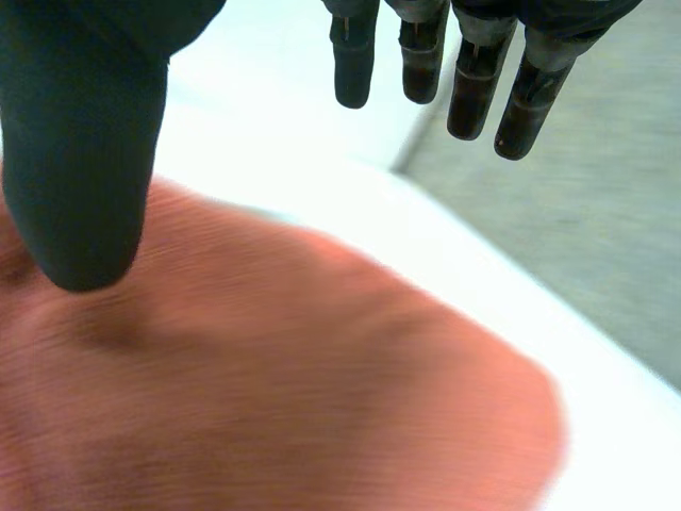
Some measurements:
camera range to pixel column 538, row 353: 0.392 m.
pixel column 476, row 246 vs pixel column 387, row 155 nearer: Pixel column 476, row 246.
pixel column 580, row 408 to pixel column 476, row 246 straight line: 0.343 m.
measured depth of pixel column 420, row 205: 0.711 m.
